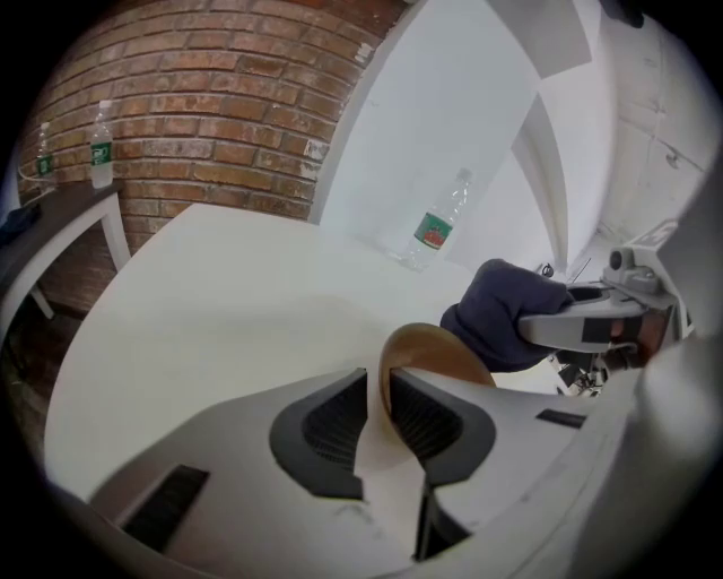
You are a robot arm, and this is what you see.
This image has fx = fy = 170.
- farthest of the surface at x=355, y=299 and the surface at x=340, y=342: surface at x=355, y=299
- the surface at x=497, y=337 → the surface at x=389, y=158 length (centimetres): 34.1
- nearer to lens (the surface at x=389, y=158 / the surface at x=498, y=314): surface at x=498, y=314
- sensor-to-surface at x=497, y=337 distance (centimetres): 11.2
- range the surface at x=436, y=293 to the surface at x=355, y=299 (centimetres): 18.6
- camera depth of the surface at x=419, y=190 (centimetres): 34.8
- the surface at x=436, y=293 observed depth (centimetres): 32.2
